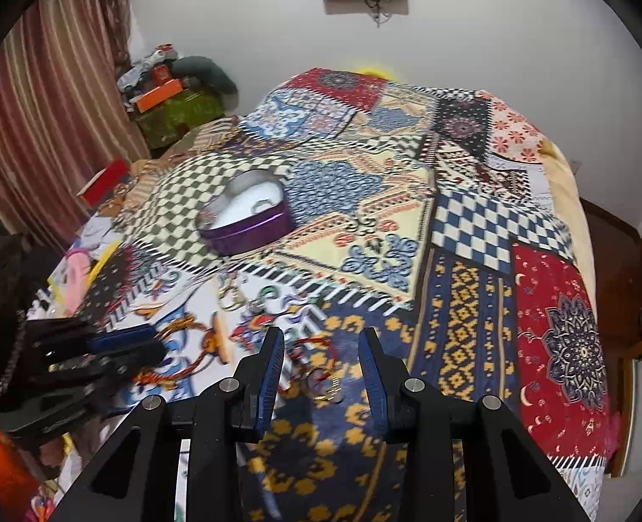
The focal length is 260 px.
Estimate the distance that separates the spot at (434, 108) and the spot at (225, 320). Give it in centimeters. About 66.1 cm, straight-line.
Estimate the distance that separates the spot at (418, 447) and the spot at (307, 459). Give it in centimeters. About 7.6 cm, straight-line.
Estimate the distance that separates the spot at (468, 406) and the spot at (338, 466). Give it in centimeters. About 7.2 cm, straight-line.
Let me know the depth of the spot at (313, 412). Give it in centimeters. 12.1 cm, roughly.
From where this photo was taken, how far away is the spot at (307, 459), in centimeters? Roughly 9.9 cm from the viewpoint.
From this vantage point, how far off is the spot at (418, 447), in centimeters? It's about 5.0 cm away.
